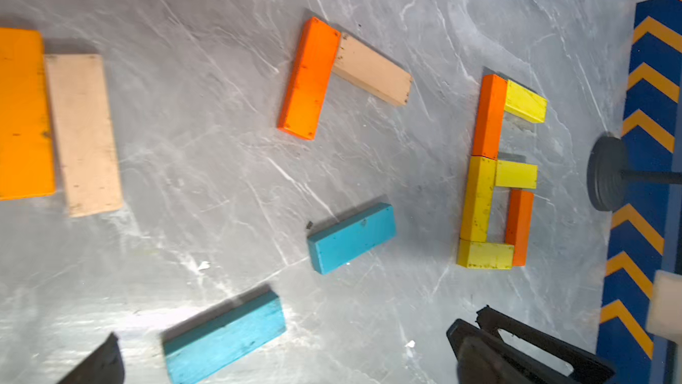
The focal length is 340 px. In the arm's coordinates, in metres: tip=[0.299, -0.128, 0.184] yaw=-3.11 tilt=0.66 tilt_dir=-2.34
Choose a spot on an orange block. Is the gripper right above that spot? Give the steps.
Orange block: pixel (319, 36)
Spot straight below the gripper: (177, 234)
Gap right in the image: about 0.109 m
Gap up in the image: about 0.144 m
Image right, in the arm's axes = (cos(yaw), sin(yaw)) = (cos(-3.11), sin(-3.11)) = (-1.000, -0.032)
Image up, in the arm's axes = (-sin(yaw), cos(yaw)) = (0.032, -1.000)
Move = gap right * image right + gap up * image up = 0.109 * (-1.000, -0.032) + 0.144 * (0.032, -1.000) = (-0.104, -0.147) m
Goal = tip + move = (0.299, -0.128) + (-0.104, -0.147) = (0.195, -0.275) m
Distance to move = sqrt((-0.104)^2 + (-0.147)^2) = 0.180 m
Lined up (within 0.02 m)? 0.180 >= 0.02, so no
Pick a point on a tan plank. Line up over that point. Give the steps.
Tan plank: pixel (76, 74)
Spot straight below the gripper: (177, 234)
Gap right in the image: about -0.059 m
Gap up in the image: about 0.098 m
Image right, in the arm's axes = (cos(yaw), sin(yaw)) = (cos(-3.11), sin(-3.11)) = (-1.000, -0.032)
Image up, in the arm's axes = (-sin(yaw), cos(yaw)) = (0.032, -1.000)
Move = gap right * image right + gap up * image up = -0.059 * (-1.000, -0.032) + 0.098 * (0.032, -1.000) = (0.062, -0.096) m
Goal = tip + move = (0.299, -0.128) + (0.062, -0.096) = (0.361, -0.224) m
Distance to move = sqrt(0.062^2 + (-0.096)^2) = 0.114 m
Lined up before the move (within 0.02 m)? 0.114 >= 0.02, so no
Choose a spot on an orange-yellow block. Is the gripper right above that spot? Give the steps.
Orange-yellow block: pixel (8, 49)
Spot straight below the gripper: (177, 234)
Gap right in the image: about -0.090 m
Gap up in the image: about 0.108 m
Image right, in the arm's axes = (cos(yaw), sin(yaw)) = (cos(-3.11), sin(-3.11)) = (-1.000, -0.032)
Image up, in the arm's axes = (-sin(yaw), cos(yaw)) = (0.032, -1.000)
Move = gap right * image right + gap up * image up = -0.090 * (-1.000, -0.032) + 0.108 * (0.032, -1.000) = (0.093, -0.105) m
Goal = tip + move = (0.299, -0.128) + (0.093, -0.105) = (0.392, -0.233) m
Distance to move = sqrt(0.093^2 + (-0.105)^2) = 0.140 m
Lined up (within 0.02 m)? 0.140 >= 0.02, so no
